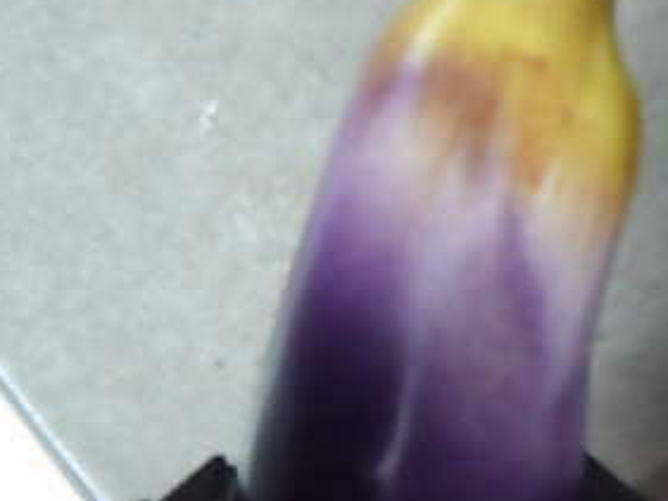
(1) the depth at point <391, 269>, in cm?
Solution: 8.9 centimeters or so.
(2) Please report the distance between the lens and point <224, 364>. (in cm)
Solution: Approximately 25.2 centimeters.
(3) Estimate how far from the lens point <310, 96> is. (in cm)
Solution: The camera is 22.8 centimeters from point <310, 96>.
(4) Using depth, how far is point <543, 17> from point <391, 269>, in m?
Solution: I get 0.026 meters.
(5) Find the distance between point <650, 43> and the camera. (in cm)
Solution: About 21.0 centimeters from the camera.
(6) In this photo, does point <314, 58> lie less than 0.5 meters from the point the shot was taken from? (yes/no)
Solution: yes
